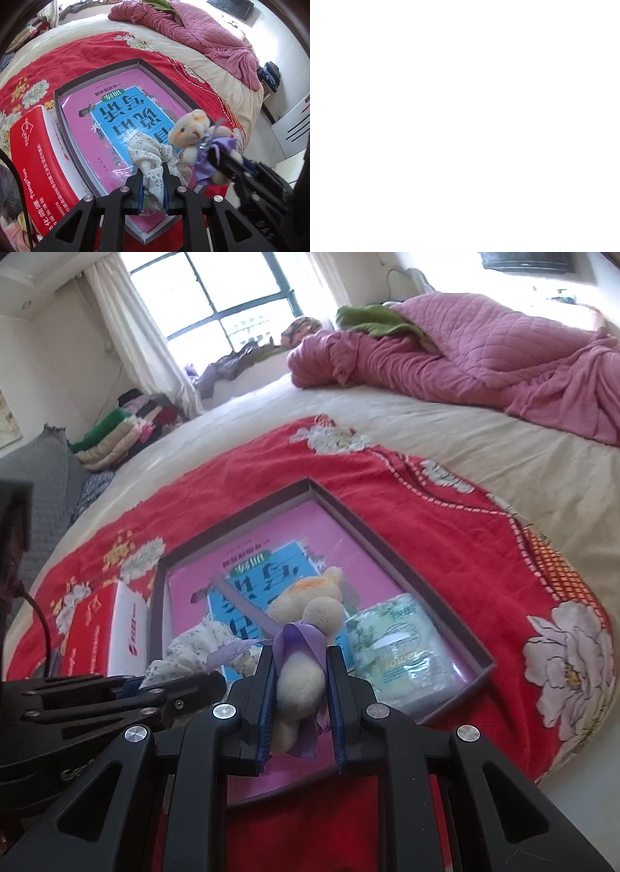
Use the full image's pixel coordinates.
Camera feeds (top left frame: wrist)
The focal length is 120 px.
**Question:** Is the bear seen at <191, 131> nearer the camera than the shallow grey box seen at <147, 64> is? Write 1 for yes and 0 for no.
**Answer:** 1

**Question:** For this image, is the camera closer to pixel <106, 108> or not, when compared with the bunched white floral cloth seen at <151, 151>? Write 1 for yes and 0 for no.
**Answer:** 0

**Question:** In this picture, how far from the camera is the pink book seen at <108, 108> (m)?
**Answer:** 0.204 metres from the camera.

